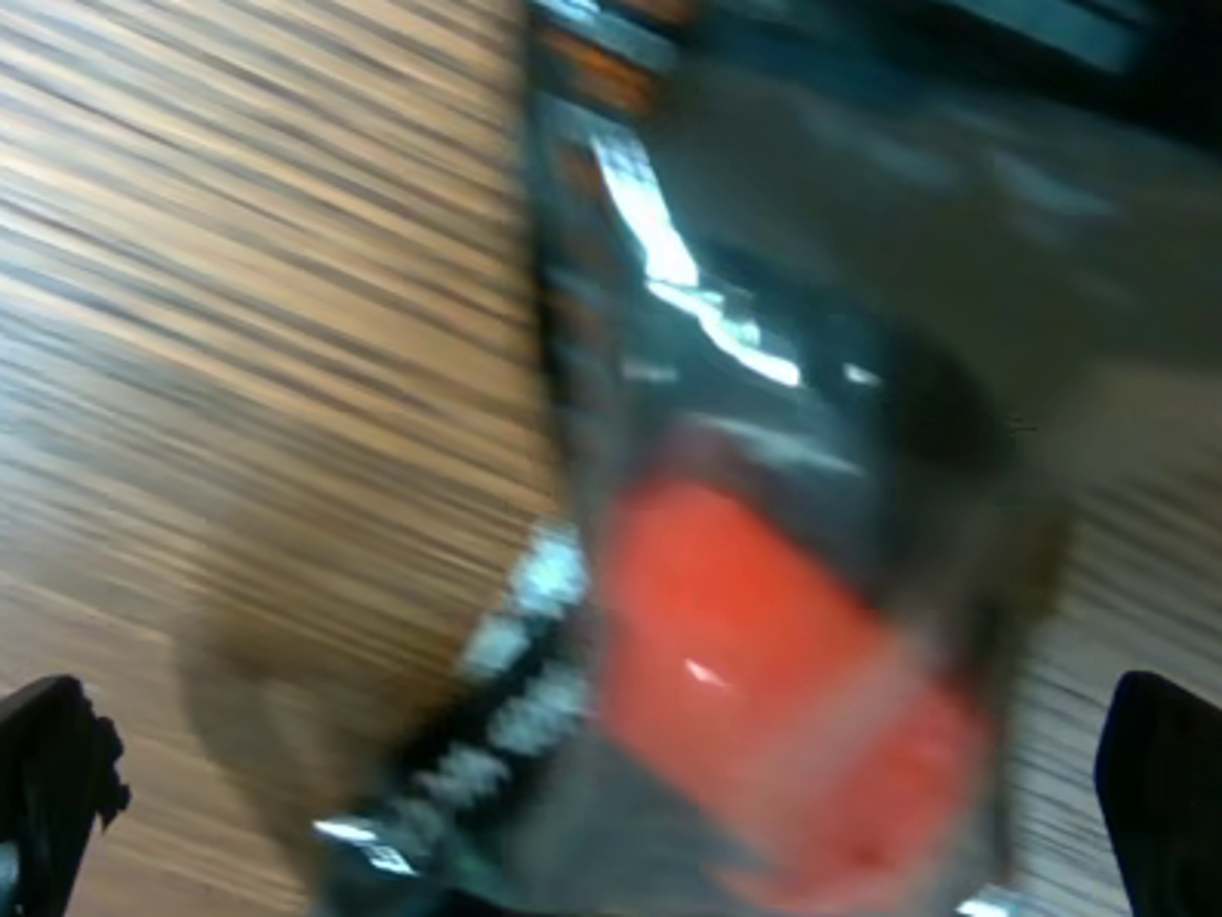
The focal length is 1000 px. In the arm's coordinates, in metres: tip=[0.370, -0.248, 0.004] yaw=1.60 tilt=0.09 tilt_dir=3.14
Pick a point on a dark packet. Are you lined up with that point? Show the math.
Dark packet: at (755, 530)
Going straight down, the gripper lands at: (593, 653)
Error right in the image ≈ 0.014 m
Error up in the image ≈ 0.022 m
Image right, in the arm's axes = (cos(yaw), sin(yaw)) = (cos(1.60), sin(1.60)) = (-0.029, 1.000)
Image up, in the arm's axes = (-sin(yaw), cos(yaw)) = (-1.000, -0.029)
Move = error right · image right + error up · image up = 0.014 · (-0.029, 1.000) + 0.022 · (-1.000, -0.029) = (-0.022, 0.013) m
Goal = tip + move = (0.370, -0.248) + (-0.022, 0.013) = (0.348, -0.235) m
Distance to move = √((-0.022)² + 0.013²) = 0.026 m
Lined up (within 0.02 m)? 0.026 ≥ 0.02, so no
